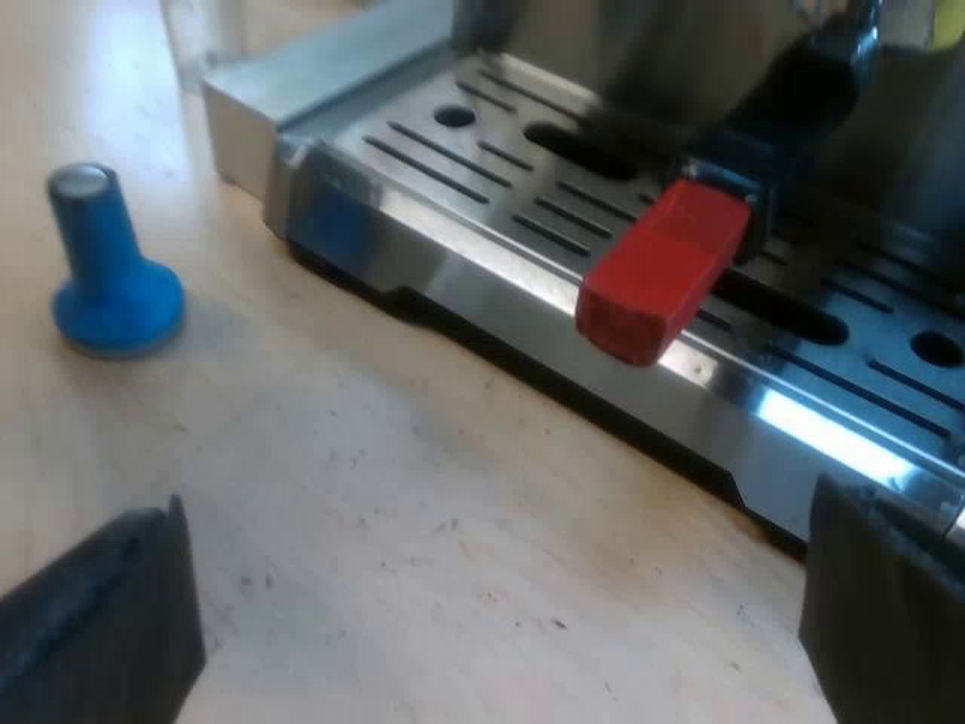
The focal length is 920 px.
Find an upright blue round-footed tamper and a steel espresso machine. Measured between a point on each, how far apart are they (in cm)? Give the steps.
Upright blue round-footed tamper: at (110, 272), depth ~ 35.5 cm
Steel espresso machine: at (498, 288), depth ~ 34.8 cm
Gap in the image plane ~ 14.8 cm
Depth gap = 35.5 - 34.8 = 0.7 cm
Total distance = sqrt(gap in the image plane**2 + depth gap**2) = sqrt(14.8**2 + 0.7**2) = 14.8 cm
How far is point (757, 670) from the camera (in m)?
0.299
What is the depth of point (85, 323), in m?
0.364
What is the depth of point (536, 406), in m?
0.371
